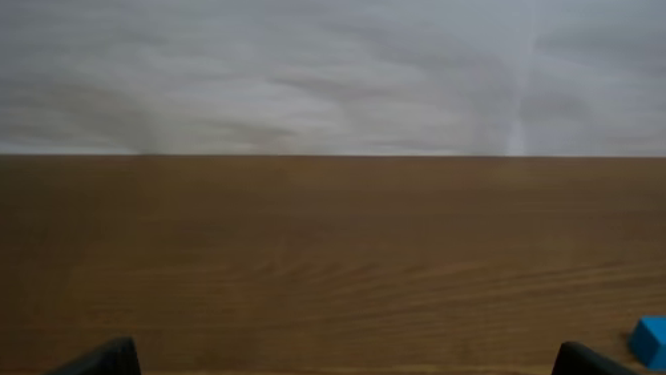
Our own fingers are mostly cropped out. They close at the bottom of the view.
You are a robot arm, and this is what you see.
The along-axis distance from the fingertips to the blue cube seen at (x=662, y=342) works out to 17.0cm.
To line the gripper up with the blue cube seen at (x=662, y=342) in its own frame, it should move 21.5cm to the right and 14.3cm down.
